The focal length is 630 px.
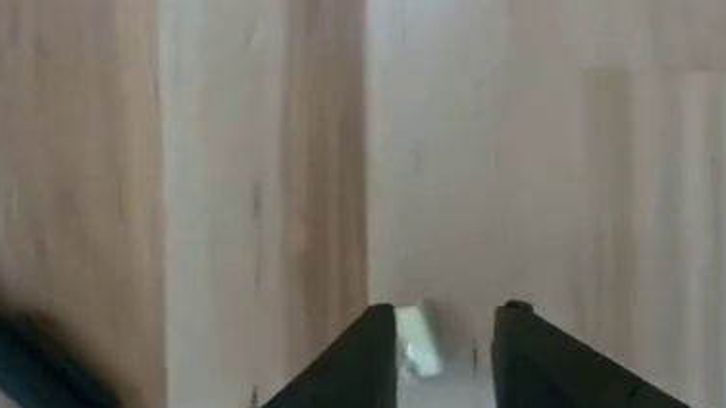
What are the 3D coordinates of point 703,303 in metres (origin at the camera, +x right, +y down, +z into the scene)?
(0.075, 0.022, 0.132)

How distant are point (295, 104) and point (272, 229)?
0.088ft

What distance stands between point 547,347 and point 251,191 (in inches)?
2.89

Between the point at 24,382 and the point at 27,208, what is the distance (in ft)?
0.118

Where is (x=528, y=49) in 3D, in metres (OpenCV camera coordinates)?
(0.035, -0.033, 0.133)

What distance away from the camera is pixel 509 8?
133 mm

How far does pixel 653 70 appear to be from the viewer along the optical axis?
132mm

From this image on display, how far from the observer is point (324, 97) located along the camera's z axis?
13.4 cm

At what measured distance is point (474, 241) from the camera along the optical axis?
133 mm

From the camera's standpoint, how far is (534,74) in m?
0.133

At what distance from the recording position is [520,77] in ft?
0.435

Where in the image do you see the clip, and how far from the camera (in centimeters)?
[418,343], 13.2 centimeters

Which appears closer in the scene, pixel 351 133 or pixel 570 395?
pixel 570 395

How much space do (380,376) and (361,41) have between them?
7.9 cm

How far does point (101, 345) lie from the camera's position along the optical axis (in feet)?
0.443

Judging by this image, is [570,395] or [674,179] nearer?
[570,395]

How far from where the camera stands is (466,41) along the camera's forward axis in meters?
0.133
